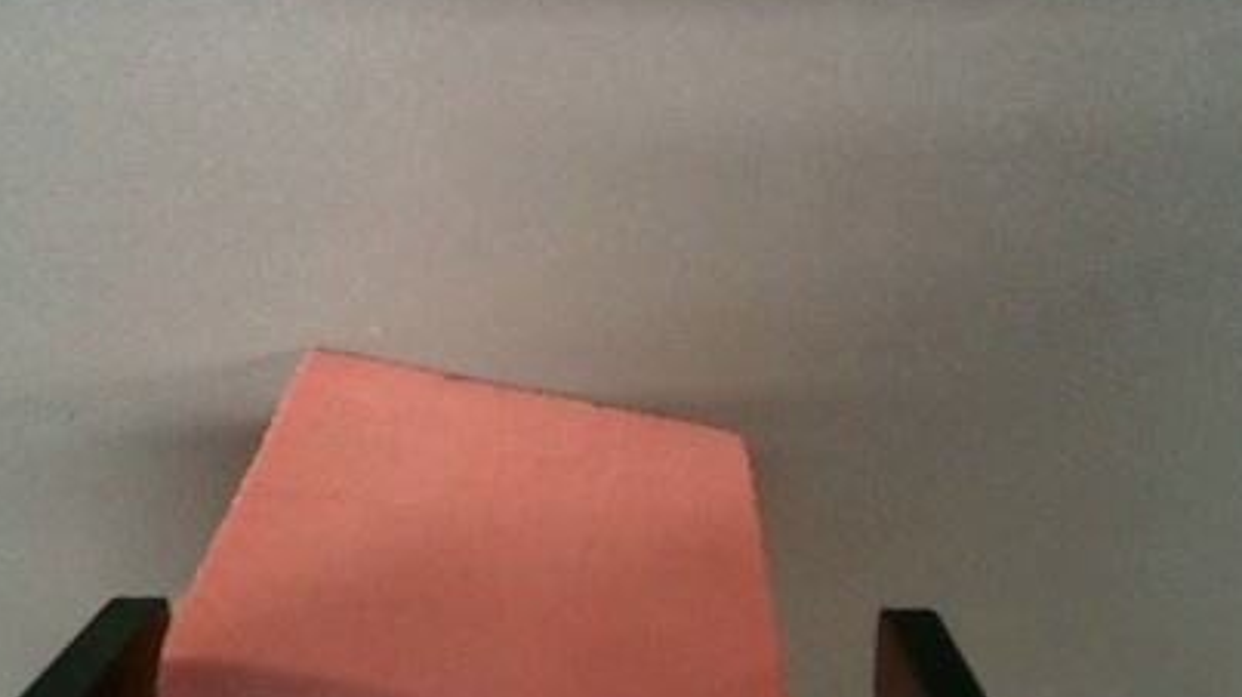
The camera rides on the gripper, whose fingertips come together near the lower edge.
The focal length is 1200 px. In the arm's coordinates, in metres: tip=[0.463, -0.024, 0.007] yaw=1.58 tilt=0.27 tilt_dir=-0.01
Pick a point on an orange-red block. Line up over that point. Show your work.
Orange-red block: at (473, 673)
Going straight down, the gripper lands at: (532, 592)
Gap right in the picture ~ -0.002 m
Gap up in the picture ~ 0.034 m, ignoring height (the point only appears below the landing spot because of the viewpoint)
Picture right, in the arm's axes = (cos(yaw), sin(yaw)) = (cos(1.58), sin(1.58)) = (-0.009, 1.000)
Picture up, in the arm's axes = (-sin(yaw), cos(yaw)) = (-1.000, -0.009)
Move = gap right * picture right + gap up * picture up = -0.002 * (-0.009, 1.000) + 0.034 * (-1.000, -0.009) = (-0.034, -0.002) m
New position = tip + move = (0.463, -0.024) + (-0.034, -0.002) = (0.429, -0.026) m
Distance to move = sqrt((-0.034)**2 + (-0.002)**2) = 0.034 m
Lined up before the move (within 0.02 m)? 0.034 >= 0.02, so no
